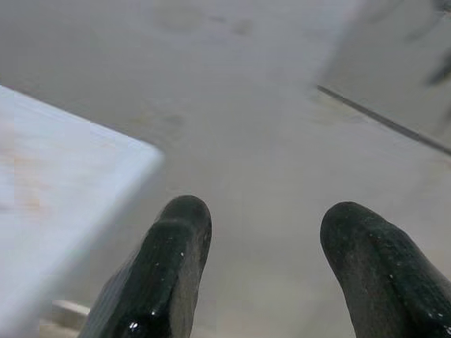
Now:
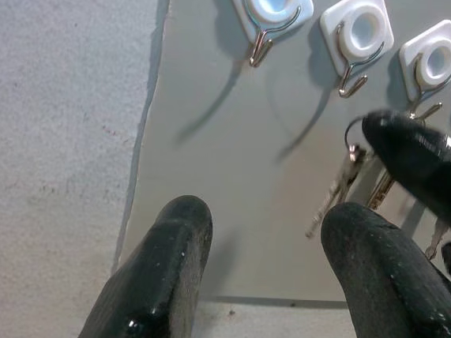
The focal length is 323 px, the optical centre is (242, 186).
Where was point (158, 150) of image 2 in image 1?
out of view
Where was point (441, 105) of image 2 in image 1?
out of view
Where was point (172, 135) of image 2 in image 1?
out of view
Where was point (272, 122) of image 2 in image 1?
out of view
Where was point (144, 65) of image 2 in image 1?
out of view
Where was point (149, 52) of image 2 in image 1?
out of view
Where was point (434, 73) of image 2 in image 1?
out of view
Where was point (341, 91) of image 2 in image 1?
out of view
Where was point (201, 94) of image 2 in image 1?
out of view
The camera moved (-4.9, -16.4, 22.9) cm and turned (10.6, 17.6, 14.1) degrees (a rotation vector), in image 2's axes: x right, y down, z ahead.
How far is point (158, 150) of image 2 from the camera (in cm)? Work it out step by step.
In image 1: out of view, so can't triangulate
Depth: about 19.0 cm
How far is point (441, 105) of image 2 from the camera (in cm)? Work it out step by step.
In image 1: out of view, so can't triangulate
Depth: about 22.9 cm
